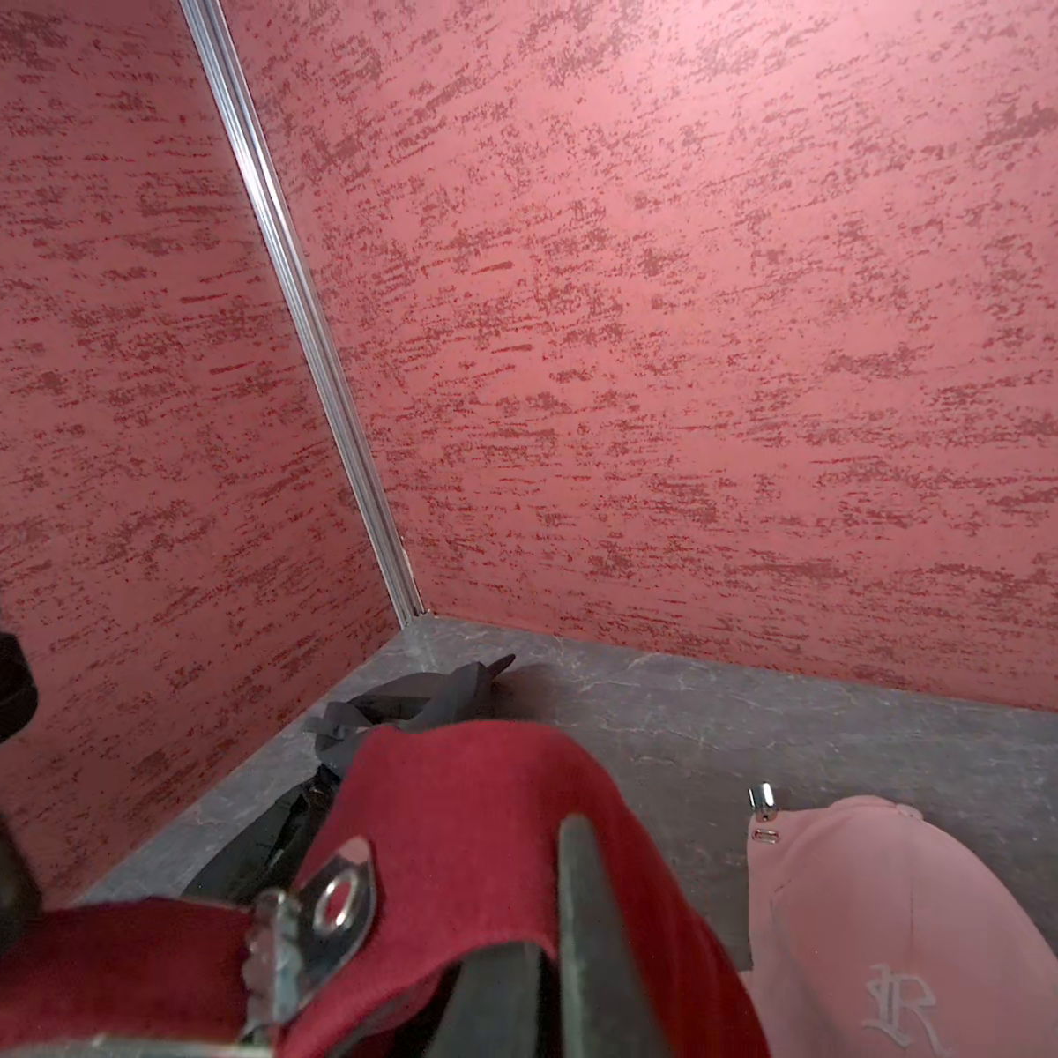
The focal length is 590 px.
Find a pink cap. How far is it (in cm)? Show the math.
Position in the image: (900, 927)
Edges: (748, 920), (1031, 920)
Size in the image = 1031 - 748 = 283 px
Actual size ≈ 17.2 cm
Depth = focal length * actual size / size in the image = 590 * 17.2 / 283 = 35.9 cm
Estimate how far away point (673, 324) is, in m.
0.589
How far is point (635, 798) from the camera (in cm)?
57.1
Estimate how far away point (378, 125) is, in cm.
69.2
